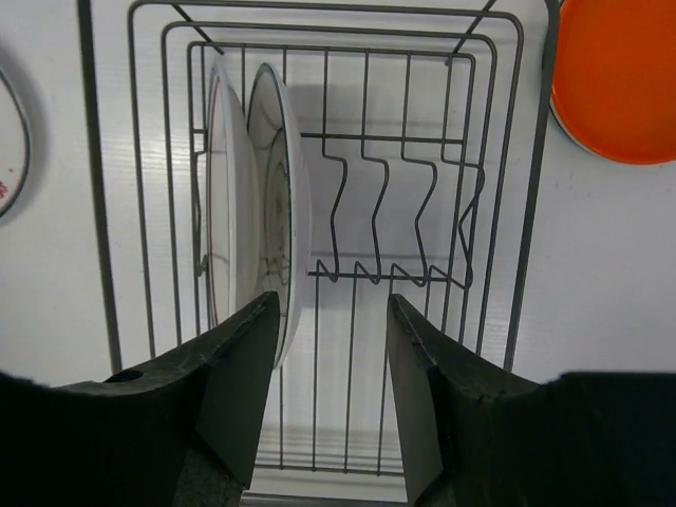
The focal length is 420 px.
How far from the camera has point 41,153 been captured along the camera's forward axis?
0.325 meters

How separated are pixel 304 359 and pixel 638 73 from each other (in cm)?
34.7

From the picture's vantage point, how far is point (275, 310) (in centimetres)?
14.1

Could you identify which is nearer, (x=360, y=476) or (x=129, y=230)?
(x=129, y=230)

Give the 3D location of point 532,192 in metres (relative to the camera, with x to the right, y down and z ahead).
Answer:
(0.148, -0.051, 0.327)

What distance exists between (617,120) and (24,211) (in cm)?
47.9

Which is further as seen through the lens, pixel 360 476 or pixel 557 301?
pixel 360 476

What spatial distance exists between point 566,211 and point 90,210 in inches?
15.36

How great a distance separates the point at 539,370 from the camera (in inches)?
14.42

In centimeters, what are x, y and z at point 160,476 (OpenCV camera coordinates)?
(-2.9, 3.4, 6.2)

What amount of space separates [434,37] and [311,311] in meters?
0.233

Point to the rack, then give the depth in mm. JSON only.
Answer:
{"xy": [496, 190], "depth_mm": 326}

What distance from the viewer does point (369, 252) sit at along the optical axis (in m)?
0.339

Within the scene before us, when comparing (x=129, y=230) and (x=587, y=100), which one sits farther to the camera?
(x=129, y=230)

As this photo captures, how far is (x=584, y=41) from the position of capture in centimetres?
29.2

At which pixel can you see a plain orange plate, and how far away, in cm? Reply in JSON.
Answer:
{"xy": [618, 79], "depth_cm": 30.0}

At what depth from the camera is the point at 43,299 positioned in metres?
0.355

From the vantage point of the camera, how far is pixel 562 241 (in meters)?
0.337

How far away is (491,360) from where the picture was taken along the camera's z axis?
363 millimetres
